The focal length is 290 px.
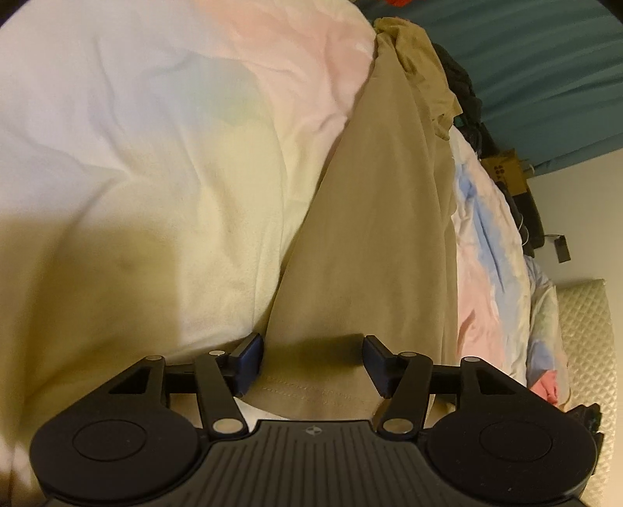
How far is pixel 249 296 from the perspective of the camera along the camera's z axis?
14.4 cm

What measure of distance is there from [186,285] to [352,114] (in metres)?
0.21

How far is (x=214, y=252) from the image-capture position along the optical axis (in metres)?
0.13

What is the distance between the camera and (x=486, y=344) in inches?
15.91

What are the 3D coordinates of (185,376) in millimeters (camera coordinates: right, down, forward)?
(-44, 35, 88)

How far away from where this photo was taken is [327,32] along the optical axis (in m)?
0.27

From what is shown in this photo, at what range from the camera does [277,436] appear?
0.06 m

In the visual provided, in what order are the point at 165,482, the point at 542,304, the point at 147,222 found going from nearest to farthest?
1. the point at 165,482
2. the point at 147,222
3. the point at 542,304

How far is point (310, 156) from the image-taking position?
19.4 centimetres

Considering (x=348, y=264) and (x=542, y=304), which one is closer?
(x=348, y=264)

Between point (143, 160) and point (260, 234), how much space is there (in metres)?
0.07

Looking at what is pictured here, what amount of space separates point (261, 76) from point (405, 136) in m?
0.15

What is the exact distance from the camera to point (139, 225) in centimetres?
10.8

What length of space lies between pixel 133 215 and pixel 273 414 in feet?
0.38

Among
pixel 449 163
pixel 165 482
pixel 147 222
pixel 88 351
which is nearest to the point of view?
pixel 165 482

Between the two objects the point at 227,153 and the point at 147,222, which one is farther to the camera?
the point at 227,153

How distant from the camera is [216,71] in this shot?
0.14 m

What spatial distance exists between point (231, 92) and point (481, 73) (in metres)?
1.73

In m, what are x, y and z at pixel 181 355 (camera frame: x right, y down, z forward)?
(-0.060, 0.037, 0.118)

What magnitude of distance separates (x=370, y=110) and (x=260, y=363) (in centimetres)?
23.3

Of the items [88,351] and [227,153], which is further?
[227,153]

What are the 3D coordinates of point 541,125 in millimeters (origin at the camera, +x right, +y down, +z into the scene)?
(1478, -958, 1283)

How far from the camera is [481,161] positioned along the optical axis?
1.52 meters
